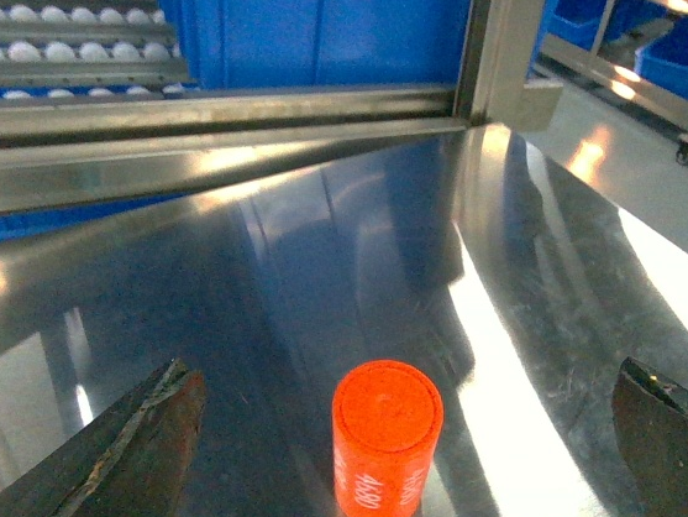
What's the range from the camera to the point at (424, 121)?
The depth is 601 millimeters.
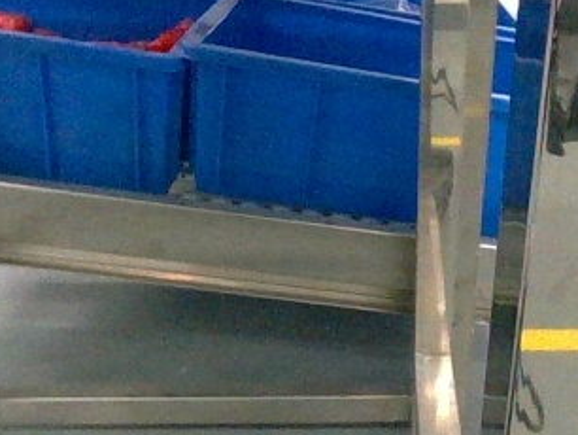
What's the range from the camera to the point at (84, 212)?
The depth is 874 millimeters.
